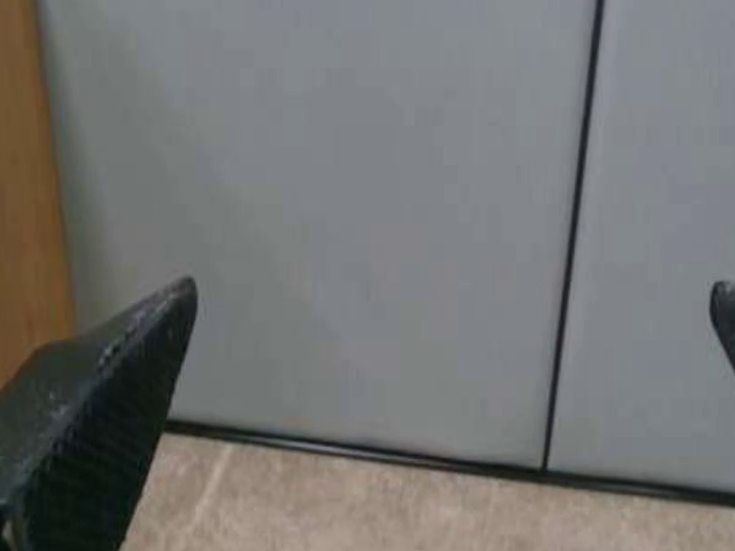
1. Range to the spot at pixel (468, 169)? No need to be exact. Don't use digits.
Fifty-seven centimetres.
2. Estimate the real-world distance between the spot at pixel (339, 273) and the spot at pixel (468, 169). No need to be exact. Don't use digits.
Sixteen centimetres.
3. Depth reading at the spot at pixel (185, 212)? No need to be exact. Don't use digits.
Sixty-four centimetres.
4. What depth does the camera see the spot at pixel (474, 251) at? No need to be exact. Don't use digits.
Fifty-nine centimetres.
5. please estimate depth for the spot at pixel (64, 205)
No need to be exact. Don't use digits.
Sixty-six centimetres.
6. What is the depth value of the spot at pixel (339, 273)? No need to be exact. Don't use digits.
Sixty-three centimetres.
